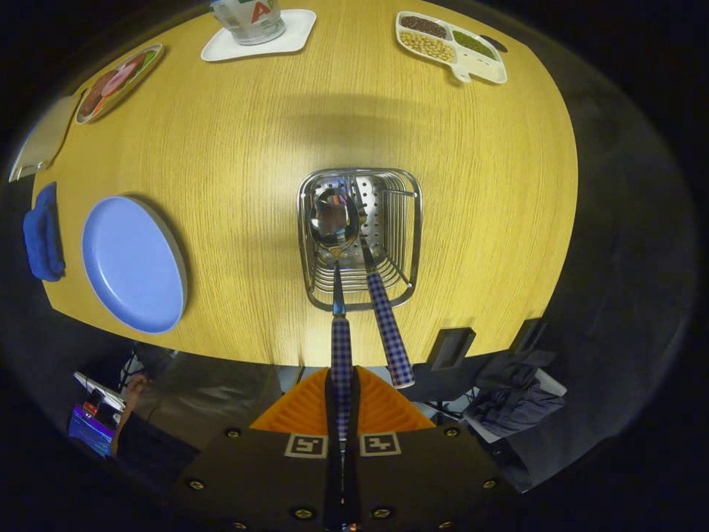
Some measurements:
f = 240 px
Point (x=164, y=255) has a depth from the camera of 22.2 cm.
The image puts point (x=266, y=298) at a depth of 26.4 cm.
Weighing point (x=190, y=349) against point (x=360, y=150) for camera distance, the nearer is point (x=360, y=150).
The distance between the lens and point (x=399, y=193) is 22.2 cm.
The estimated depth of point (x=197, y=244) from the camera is 23.1 cm.
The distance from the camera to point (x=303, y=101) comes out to 18.6 cm.
